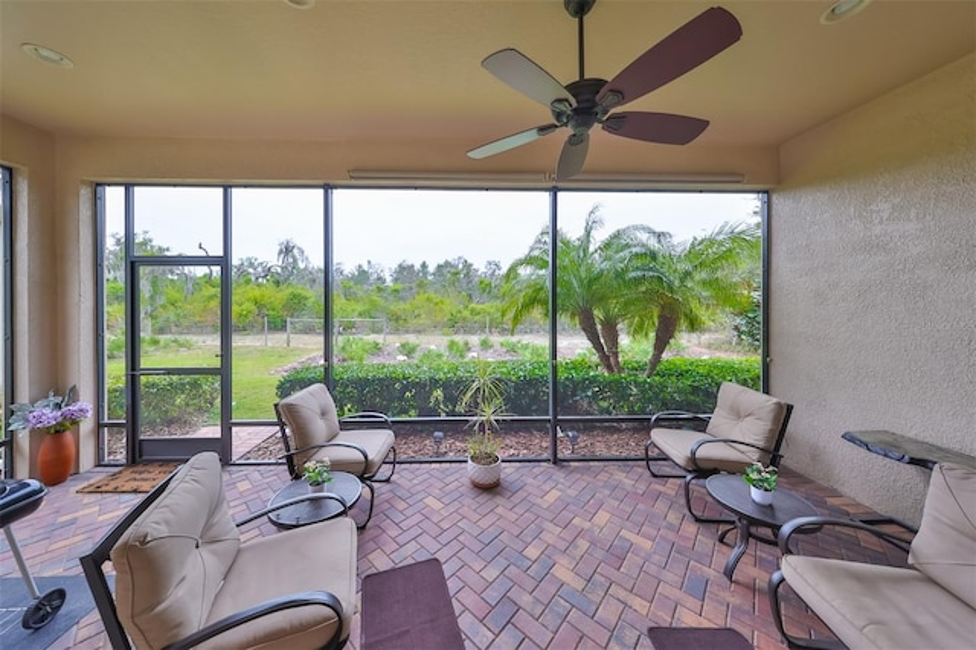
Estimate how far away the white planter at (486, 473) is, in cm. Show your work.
Edge pixels: (466, 470), (501, 470)
True span ≈ 29.9 cm
Span in pixels = 501 - 466 = 35 px
Focal length ≈ 330 px
Depth = focal length · true span / span in pixels = 330 · 29.9 / 35 = 281.9 cm
